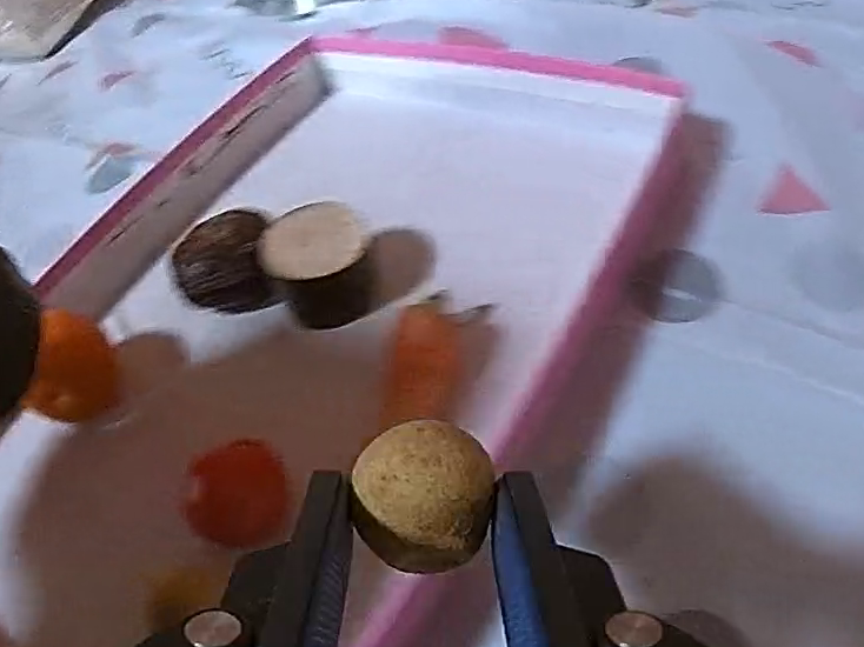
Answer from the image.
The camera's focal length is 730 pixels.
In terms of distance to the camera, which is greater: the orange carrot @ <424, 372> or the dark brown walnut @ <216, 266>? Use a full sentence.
Between the orange carrot @ <424, 372> and the dark brown walnut @ <216, 266>, the greater distance from the camera belongs to the dark brown walnut.
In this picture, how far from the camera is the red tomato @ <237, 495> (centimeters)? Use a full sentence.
Along the camera's viewing axis, the red tomato @ <237, 495> is 17.9 centimetres out.
